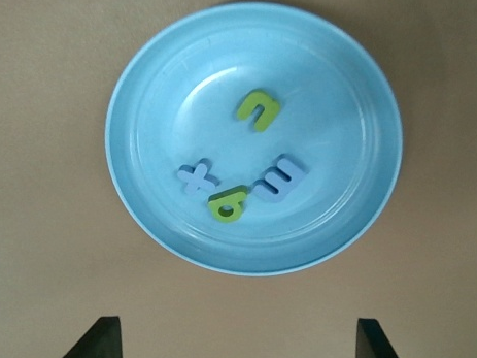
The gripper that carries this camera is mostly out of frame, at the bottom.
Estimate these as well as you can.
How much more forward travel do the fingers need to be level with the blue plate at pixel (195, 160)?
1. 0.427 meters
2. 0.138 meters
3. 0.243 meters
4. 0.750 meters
2
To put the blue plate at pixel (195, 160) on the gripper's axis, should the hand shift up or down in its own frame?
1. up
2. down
1
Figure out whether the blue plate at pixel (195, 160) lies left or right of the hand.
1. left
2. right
1
